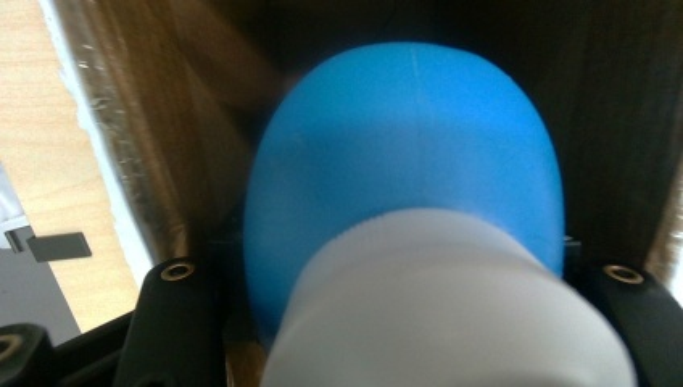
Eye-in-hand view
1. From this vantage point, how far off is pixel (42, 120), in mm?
236
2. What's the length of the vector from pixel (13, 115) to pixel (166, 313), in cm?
26.5
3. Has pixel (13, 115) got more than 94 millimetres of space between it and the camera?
Yep.
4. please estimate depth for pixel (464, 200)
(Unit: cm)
7.0
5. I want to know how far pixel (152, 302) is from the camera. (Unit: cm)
6.8
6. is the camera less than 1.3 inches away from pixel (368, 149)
Nope.
